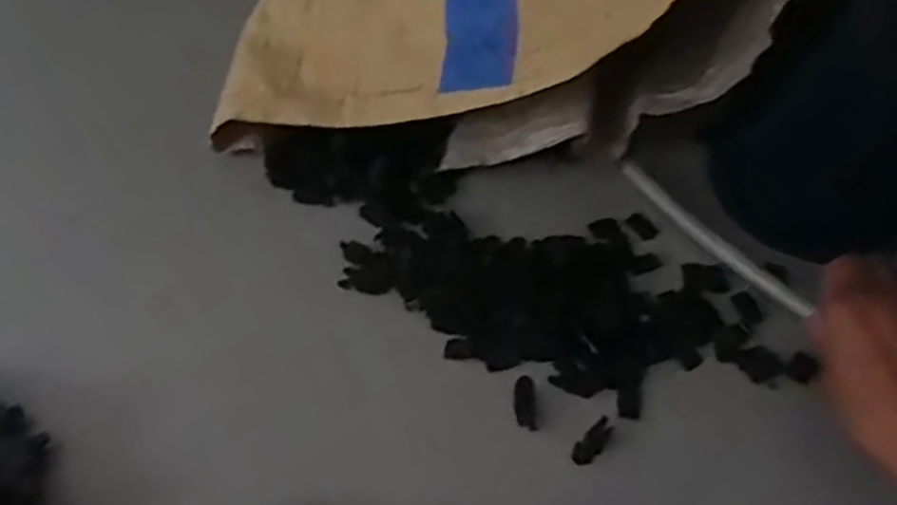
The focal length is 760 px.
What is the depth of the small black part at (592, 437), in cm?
41.7
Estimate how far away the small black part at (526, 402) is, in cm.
42.7
